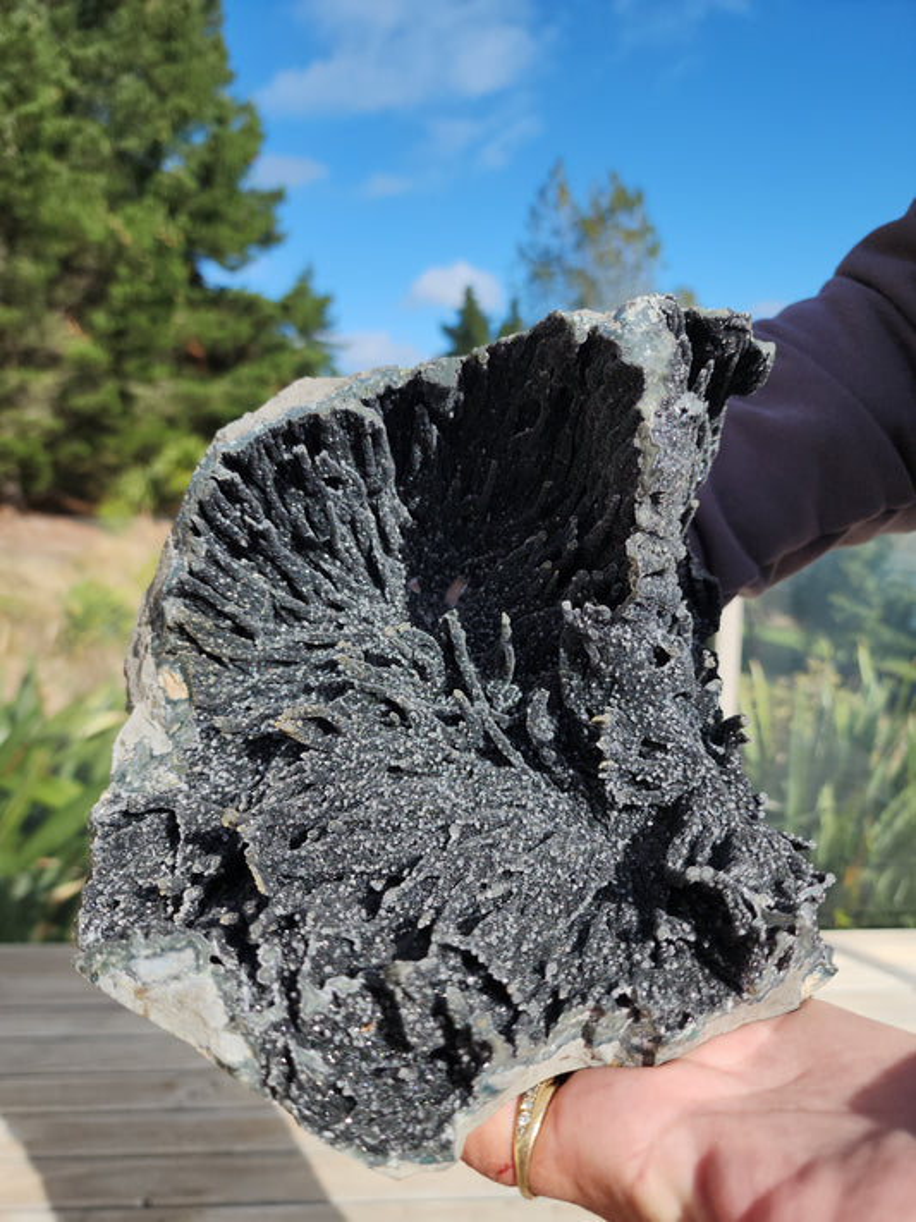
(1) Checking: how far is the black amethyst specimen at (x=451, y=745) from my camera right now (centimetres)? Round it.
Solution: ~24 centimetres
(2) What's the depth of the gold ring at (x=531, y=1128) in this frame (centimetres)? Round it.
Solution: ~23 centimetres
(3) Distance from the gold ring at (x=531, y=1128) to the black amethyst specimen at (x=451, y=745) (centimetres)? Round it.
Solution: ~7 centimetres
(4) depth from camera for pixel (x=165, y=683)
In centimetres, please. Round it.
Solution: ~24 centimetres
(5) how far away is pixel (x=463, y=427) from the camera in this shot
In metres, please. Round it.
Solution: ~0.25 metres
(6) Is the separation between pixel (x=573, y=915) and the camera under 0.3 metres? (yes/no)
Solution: yes
